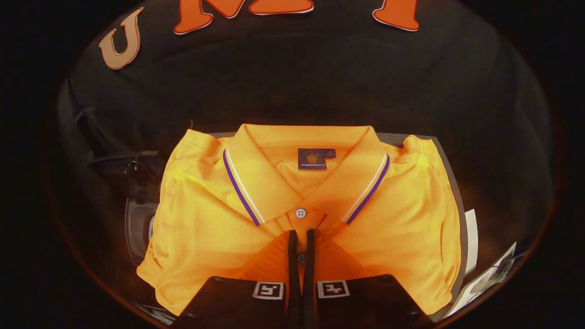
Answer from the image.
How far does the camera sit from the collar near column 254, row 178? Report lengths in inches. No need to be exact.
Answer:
Roughly 7 in
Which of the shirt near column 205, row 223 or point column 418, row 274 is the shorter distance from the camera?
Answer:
Point column 418, row 274
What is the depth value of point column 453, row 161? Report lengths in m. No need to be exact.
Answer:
Roughly 0.76 m
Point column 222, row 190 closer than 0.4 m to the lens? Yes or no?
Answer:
Yes
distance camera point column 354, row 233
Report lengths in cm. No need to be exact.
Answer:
Roughly 15 cm
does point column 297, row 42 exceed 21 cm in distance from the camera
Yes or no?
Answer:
Yes
